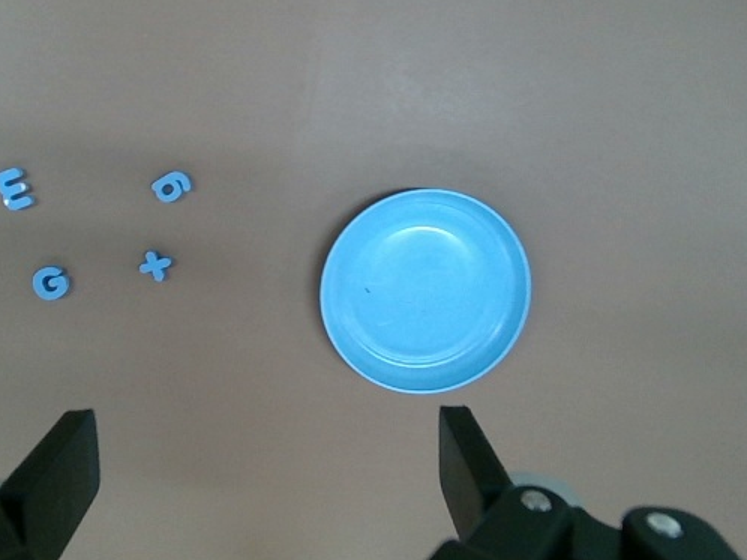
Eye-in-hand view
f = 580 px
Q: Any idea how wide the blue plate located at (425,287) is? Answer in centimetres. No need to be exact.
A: 20 centimetres
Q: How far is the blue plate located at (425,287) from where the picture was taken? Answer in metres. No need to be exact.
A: 0.56 metres
